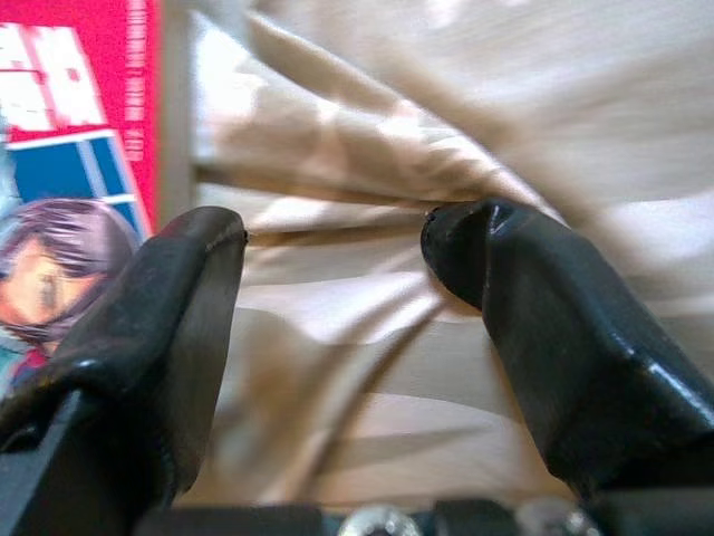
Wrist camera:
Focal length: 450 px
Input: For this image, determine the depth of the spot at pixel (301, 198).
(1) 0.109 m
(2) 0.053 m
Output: 1
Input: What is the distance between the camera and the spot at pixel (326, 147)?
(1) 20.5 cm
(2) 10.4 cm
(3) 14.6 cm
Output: 2
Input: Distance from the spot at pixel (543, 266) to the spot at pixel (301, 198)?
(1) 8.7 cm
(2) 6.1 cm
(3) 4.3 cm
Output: 2
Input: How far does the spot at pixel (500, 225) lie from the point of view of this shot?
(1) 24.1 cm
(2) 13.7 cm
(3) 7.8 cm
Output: 3
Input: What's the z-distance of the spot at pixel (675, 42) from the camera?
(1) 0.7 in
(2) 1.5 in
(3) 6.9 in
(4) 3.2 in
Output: 4
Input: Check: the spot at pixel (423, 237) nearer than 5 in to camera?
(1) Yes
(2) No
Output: 1
